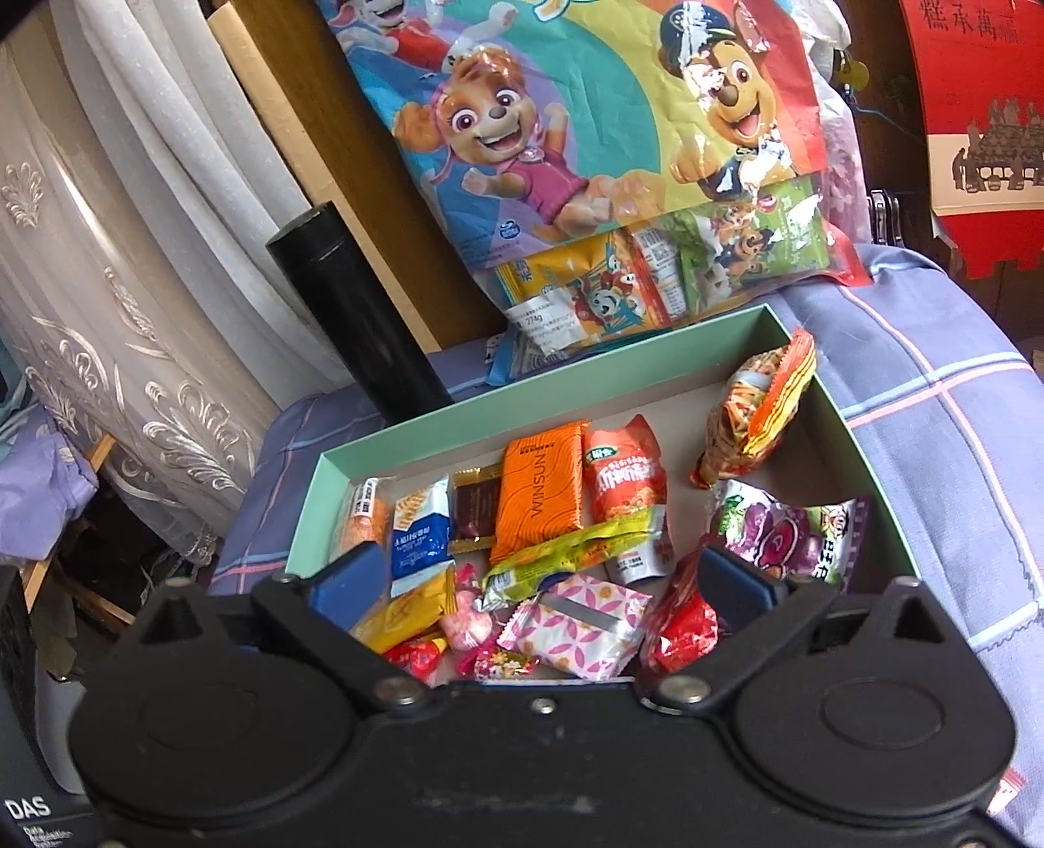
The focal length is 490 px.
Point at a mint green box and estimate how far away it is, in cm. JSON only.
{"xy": [676, 372], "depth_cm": 33.6}
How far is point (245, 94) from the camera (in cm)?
30.7
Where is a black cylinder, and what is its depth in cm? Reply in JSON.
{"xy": [317, 251], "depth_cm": 31.5}
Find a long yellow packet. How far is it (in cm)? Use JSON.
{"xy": [516, 578], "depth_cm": 26.6}
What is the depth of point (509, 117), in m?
0.304
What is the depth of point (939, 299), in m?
0.310
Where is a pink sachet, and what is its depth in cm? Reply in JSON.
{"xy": [581, 625], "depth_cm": 24.8}
